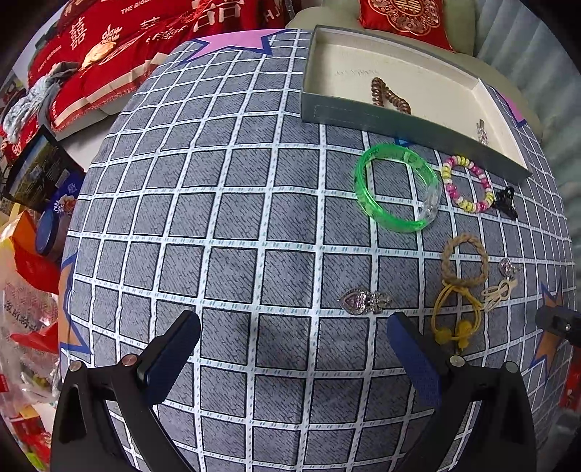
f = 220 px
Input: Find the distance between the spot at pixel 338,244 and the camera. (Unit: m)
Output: 0.153
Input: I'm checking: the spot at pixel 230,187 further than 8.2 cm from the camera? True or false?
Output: true
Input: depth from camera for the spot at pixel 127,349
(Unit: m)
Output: 0.132
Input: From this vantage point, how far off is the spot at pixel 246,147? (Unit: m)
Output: 0.174
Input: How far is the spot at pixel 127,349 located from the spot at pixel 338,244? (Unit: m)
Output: 0.188
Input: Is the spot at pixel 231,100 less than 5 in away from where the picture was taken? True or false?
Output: false
